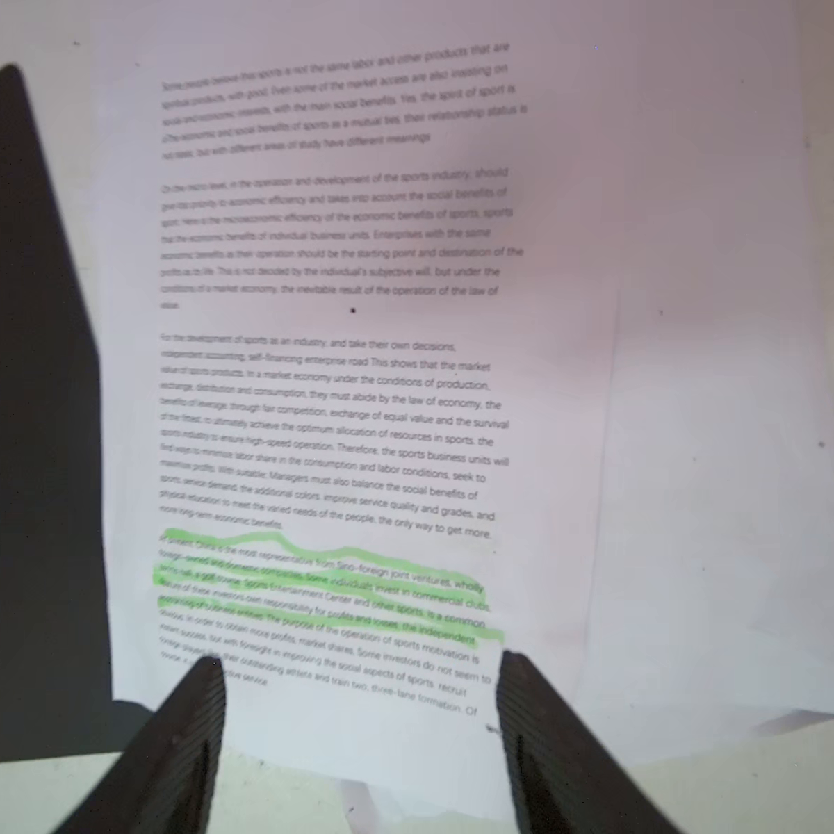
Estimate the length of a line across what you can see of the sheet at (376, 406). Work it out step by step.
Actual size ≈ 21.1 cm
Endpoints: (104, 403), (605, 409)
Apparent size = √((605 − 104)² + (409 − 403)²) = 501 px
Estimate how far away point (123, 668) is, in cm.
23.1
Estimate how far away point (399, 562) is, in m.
0.191
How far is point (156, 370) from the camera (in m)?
0.209
